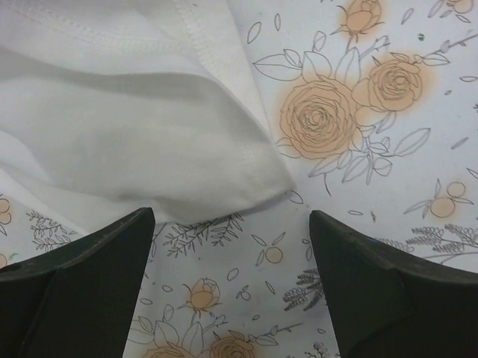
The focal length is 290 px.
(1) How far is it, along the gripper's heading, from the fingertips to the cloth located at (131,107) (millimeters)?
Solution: 42
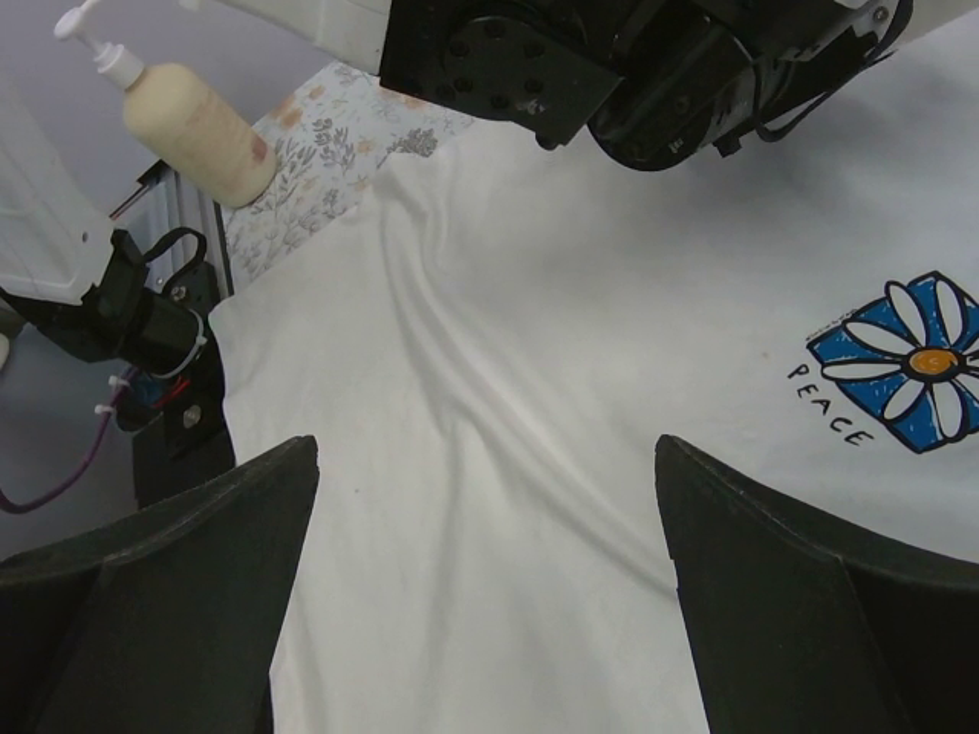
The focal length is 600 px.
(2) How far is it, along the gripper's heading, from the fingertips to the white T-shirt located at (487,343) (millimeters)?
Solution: 176
